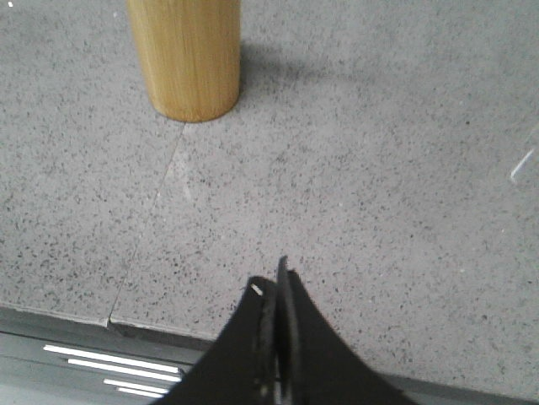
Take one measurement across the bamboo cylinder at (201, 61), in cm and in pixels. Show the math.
Physical span ≈ 7.5 cm
Edges: (140, 61), (239, 61)
Span in pixels = 239 - 140 = 99 px
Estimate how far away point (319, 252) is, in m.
0.29
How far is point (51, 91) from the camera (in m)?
0.36
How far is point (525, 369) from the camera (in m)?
0.25
